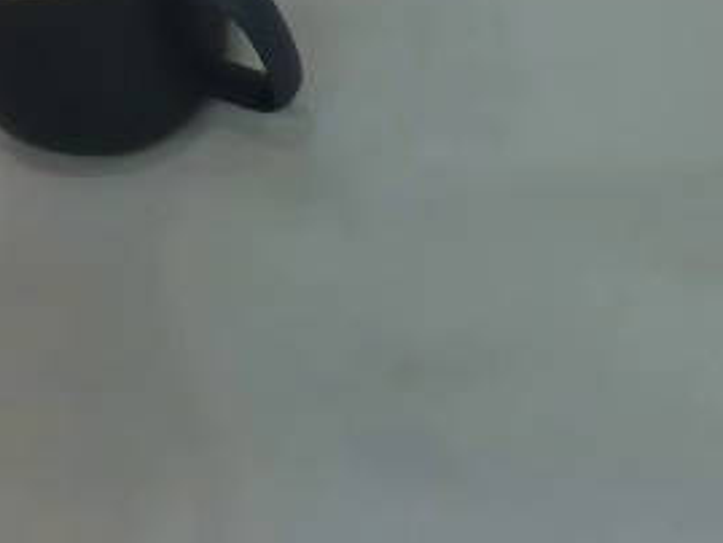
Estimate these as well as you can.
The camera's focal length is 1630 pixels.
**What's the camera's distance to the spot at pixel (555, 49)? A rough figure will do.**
That's 610 millimetres.

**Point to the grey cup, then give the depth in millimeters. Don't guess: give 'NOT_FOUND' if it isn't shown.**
(84, 65), 554 millimetres

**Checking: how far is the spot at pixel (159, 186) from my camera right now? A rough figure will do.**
Roughly 590 millimetres from the viewpoint.

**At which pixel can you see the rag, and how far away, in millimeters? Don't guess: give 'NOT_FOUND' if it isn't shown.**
NOT_FOUND

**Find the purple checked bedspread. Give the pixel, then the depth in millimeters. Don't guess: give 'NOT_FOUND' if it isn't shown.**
NOT_FOUND

